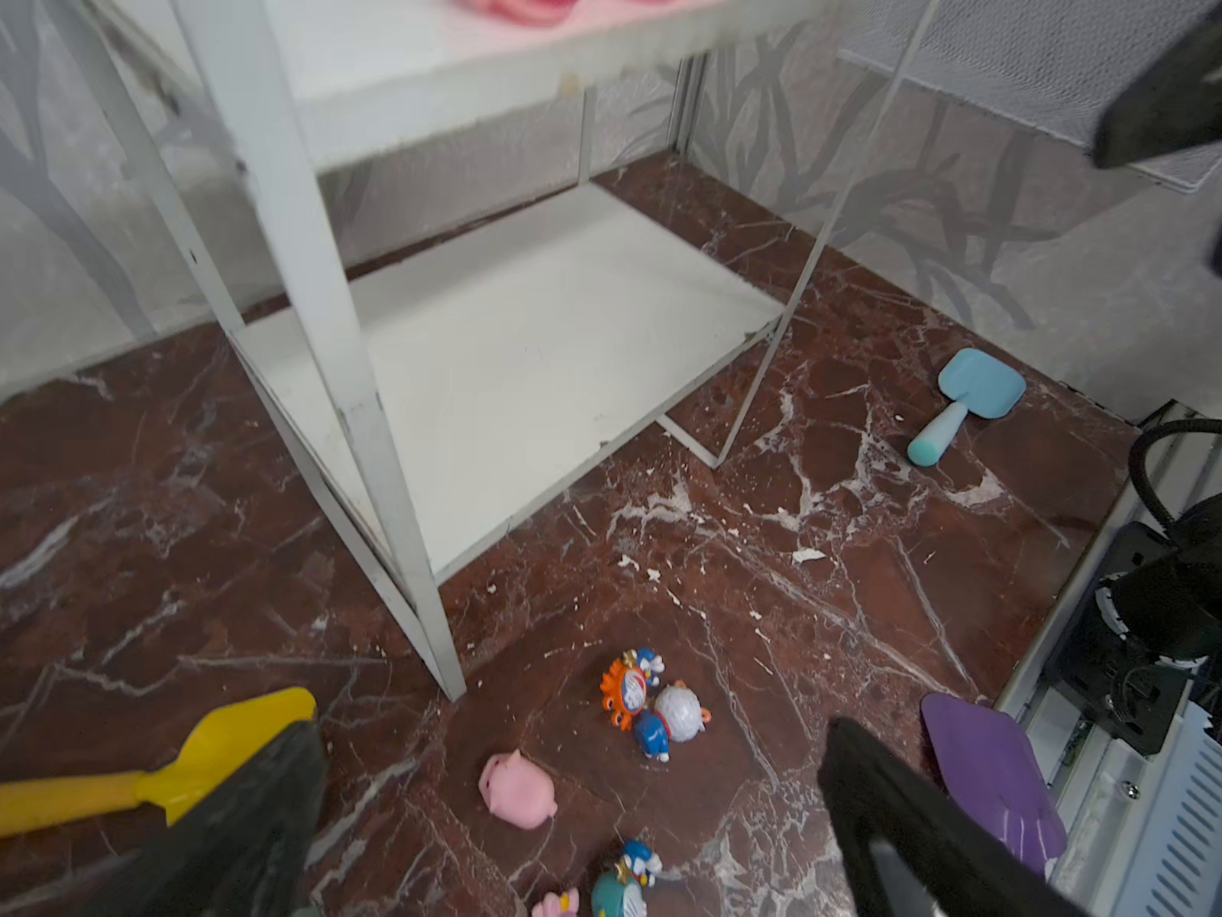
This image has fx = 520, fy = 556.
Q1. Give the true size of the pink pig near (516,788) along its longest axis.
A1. ~46 mm

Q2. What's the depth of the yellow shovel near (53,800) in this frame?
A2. ~288 mm

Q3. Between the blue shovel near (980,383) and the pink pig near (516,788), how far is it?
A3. ~580 mm

